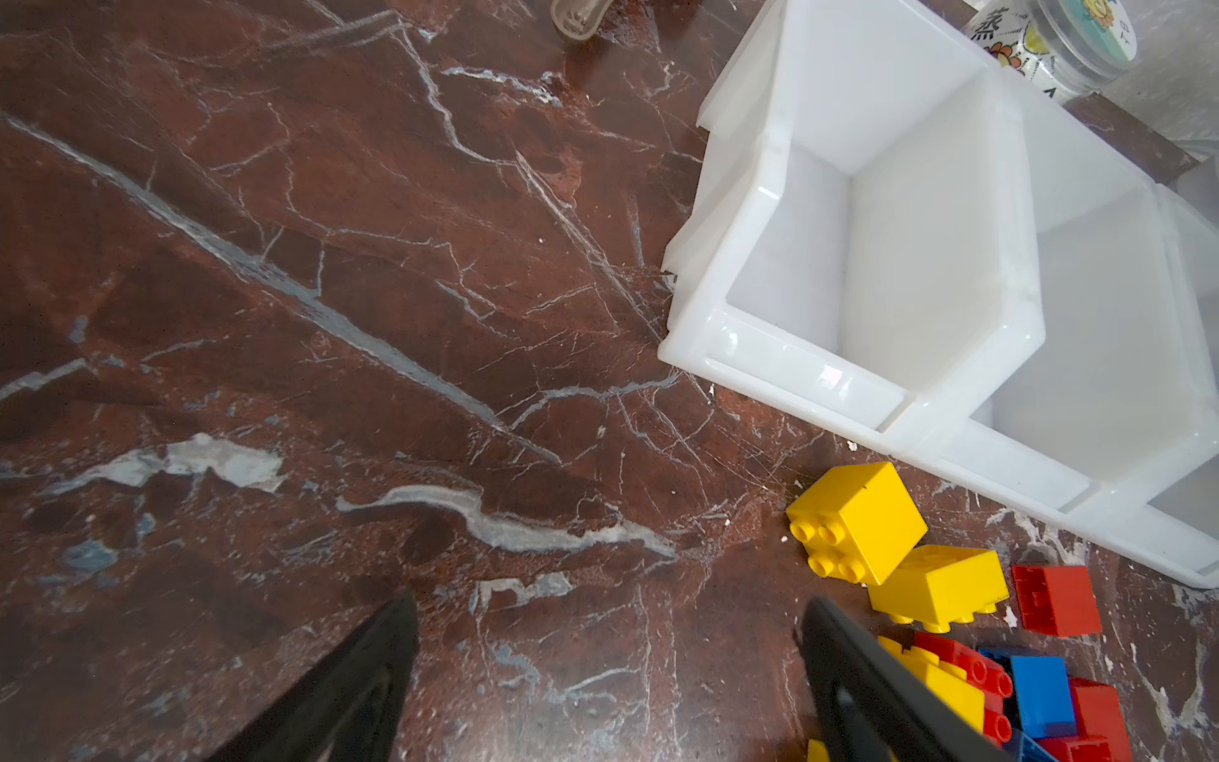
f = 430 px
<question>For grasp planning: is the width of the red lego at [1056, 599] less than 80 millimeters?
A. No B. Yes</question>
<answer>B</answer>
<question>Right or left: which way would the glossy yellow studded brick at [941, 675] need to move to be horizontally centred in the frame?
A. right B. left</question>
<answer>B</answer>
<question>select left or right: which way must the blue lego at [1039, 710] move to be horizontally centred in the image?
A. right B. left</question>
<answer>B</answer>
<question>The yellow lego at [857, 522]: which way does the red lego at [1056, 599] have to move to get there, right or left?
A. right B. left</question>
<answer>B</answer>
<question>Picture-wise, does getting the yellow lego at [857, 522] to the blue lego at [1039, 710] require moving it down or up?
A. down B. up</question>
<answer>A</answer>
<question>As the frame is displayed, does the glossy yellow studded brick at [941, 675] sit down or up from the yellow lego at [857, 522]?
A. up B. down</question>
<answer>B</answer>
